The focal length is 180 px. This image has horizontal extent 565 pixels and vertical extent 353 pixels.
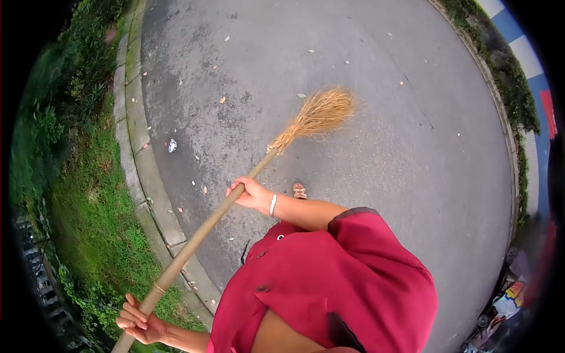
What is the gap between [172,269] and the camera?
0.856 ft

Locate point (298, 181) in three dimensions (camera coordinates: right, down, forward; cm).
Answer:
(8.1, 1.6, 134.2)

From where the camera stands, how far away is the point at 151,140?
126.6 centimetres

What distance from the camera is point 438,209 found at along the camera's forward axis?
4.160 feet

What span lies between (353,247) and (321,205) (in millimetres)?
151

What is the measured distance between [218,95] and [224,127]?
29.3cm

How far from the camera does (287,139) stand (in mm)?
762

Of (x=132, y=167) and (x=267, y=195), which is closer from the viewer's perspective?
(x=267, y=195)

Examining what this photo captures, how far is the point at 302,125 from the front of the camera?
0.924 m

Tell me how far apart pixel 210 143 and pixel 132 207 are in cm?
97.3

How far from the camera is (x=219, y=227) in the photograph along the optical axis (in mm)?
1336

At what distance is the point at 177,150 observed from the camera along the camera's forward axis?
1.294m

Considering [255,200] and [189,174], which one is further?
[189,174]

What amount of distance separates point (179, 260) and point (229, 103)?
129.8 centimetres

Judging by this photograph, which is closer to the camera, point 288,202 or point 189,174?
point 288,202

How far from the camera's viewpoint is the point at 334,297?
0.161 metres

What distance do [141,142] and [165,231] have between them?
0.854 metres

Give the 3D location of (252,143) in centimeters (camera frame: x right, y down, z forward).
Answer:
(-25.8, -26.3, 131.3)

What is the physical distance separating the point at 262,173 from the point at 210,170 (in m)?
0.417

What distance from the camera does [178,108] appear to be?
1262mm

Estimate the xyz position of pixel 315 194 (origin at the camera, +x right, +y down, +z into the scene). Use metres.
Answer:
(0.205, 0.112, 1.326)
